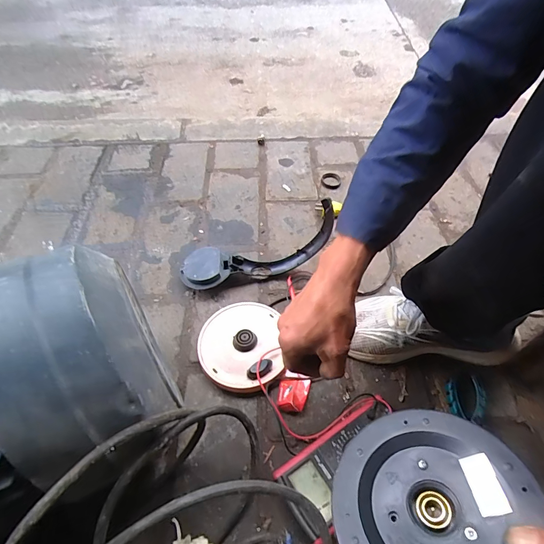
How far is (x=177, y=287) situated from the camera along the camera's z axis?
630 mm

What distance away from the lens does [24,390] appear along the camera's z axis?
0.892 feet

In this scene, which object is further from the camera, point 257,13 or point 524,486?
point 257,13

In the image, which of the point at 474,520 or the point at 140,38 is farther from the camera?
the point at 140,38

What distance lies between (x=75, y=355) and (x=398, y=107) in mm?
369

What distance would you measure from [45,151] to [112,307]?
0.844 meters

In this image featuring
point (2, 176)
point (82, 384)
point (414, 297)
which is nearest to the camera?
point (82, 384)

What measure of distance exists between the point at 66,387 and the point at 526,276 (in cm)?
40.6

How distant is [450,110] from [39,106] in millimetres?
1796

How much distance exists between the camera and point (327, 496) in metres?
0.398

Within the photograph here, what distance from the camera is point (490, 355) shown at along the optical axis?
49.3cm

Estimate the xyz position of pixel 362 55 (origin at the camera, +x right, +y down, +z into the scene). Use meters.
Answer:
(0.444, -1.051, 1.683)

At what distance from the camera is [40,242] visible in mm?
708

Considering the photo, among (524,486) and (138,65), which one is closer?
(524,486)

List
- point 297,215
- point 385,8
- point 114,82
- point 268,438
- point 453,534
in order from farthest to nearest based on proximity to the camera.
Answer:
point 385,8, point 114,82, point 297,215, point 268,438, point 453,534

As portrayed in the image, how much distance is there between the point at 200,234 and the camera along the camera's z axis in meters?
0.711

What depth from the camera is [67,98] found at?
5.331 feet

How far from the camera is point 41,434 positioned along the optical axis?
0.905 feet

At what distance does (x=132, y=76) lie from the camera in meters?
1.764

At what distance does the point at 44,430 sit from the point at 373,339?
0.398m

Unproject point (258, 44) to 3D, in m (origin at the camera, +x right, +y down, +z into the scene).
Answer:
(-0.065, -1.161, 1.792)

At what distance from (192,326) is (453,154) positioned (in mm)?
443

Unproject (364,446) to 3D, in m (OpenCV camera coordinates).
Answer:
(0.080, 0.152, 0.293)
